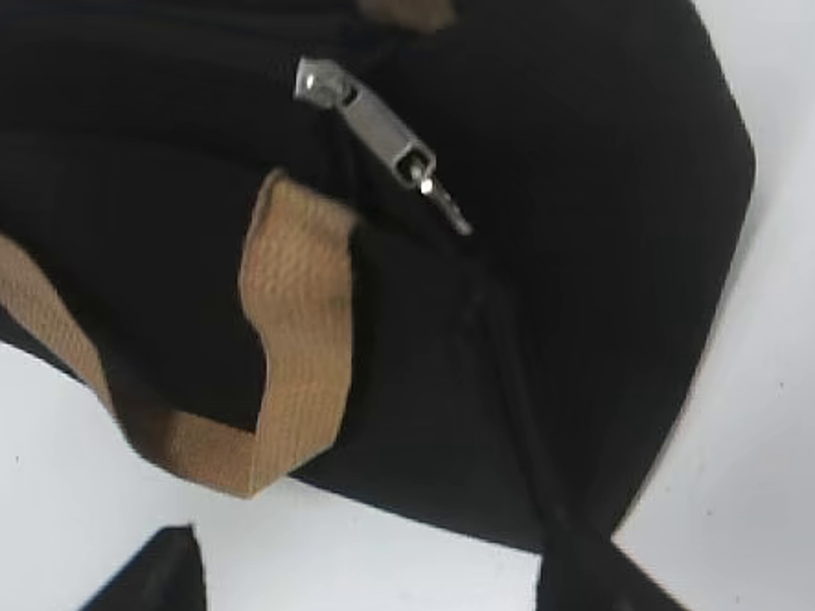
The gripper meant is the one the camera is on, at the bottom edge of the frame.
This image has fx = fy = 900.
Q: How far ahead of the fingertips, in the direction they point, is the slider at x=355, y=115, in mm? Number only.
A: 98
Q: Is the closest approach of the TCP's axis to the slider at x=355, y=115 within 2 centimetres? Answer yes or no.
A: No
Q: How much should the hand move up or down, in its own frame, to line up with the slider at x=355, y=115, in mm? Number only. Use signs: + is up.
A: 51
